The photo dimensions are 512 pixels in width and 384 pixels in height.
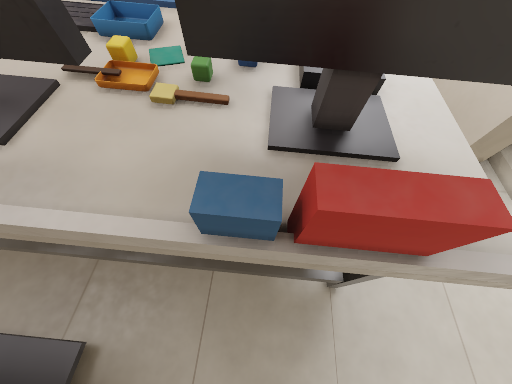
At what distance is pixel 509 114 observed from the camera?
3.878ft

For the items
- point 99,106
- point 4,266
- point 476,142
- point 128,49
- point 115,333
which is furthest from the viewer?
point 476,142

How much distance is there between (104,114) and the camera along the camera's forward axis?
51.2 centimetres

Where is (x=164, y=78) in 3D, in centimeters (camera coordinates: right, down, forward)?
(-26.3, -32.6, 59.3)

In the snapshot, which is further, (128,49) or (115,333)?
(115,333)

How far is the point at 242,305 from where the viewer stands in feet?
3.260

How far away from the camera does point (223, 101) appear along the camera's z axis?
0.535 meters

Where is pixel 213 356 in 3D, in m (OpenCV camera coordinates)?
(-0.184, 0.712, 0.894)

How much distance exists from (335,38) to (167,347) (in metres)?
1.203

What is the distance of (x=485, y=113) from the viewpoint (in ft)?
4.303

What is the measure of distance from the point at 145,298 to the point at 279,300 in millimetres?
646

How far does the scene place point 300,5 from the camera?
29.5cm

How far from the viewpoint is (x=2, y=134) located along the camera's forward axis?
448 millimetres

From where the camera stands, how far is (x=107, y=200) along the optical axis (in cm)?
39.8

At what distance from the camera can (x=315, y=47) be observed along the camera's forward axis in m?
0.340

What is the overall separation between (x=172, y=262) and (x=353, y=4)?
0.941 m

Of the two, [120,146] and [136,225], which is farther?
[120,146]

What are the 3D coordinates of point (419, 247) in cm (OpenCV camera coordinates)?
(22.0, 7.5, 27.7)

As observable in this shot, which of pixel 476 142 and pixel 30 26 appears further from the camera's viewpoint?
pixel 476 142

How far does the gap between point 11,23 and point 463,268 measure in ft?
2.432

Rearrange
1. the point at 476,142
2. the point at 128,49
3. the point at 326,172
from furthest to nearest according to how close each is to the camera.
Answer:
the point at 476,142 → the point at 128,49 → the point at 326,172

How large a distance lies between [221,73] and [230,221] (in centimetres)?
53.5

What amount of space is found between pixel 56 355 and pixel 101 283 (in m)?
0.281
